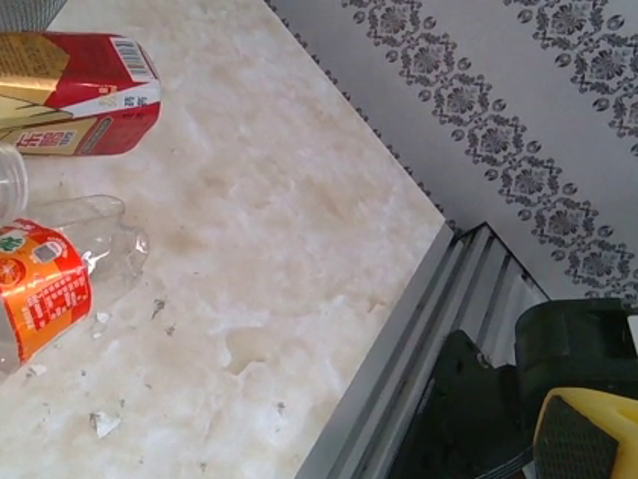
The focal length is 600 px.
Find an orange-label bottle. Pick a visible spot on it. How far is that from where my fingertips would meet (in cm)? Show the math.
Where the fingertips would meet: at (241, 413), depth: about 9.4 cm
Orange-label bottle: at (31, 265), depth: about 25.5 cm
Forward = object depth - fingertip depth = 25.5 - 9.4 = 16.1 cm
Right of the fingertips: about -8.8 cm
Down from the fingertips: about -0.4 cm
Straight-line distance = sqrt(forward^2 + right^2 + down^2) = sqrt(16.1^2 + (-8.8)^2 + (-0.4)^2) = 18.4 cm
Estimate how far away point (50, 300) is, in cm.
25.8
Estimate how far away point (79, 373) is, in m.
0.304
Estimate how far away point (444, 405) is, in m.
0.444
